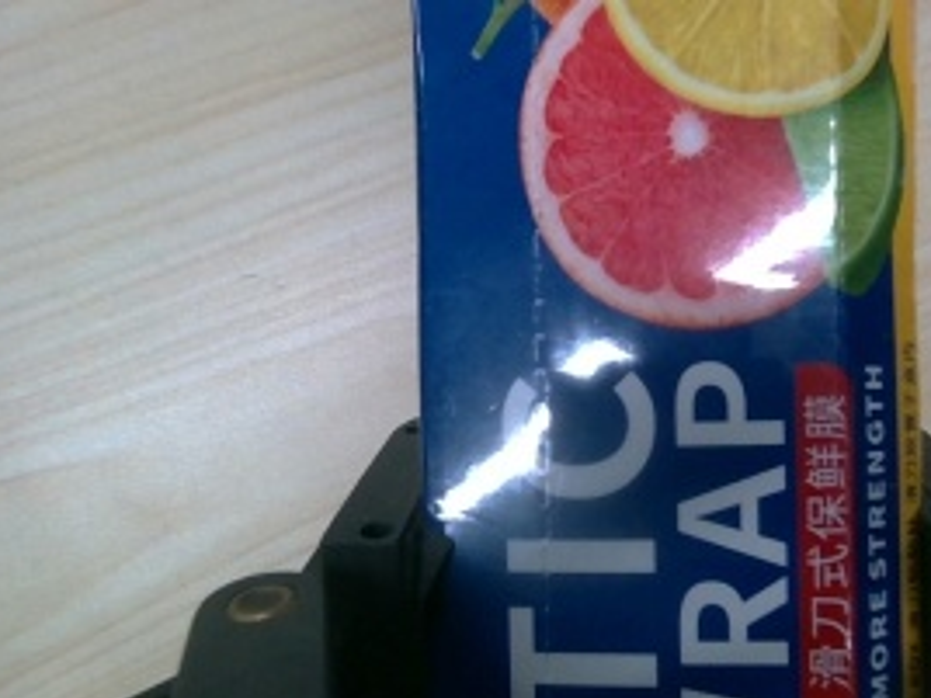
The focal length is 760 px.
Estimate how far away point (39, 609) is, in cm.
16.4
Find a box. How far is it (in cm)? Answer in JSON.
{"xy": [668, 376], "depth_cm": 6.3}
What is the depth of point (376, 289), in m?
0.17
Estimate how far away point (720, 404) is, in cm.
6.3
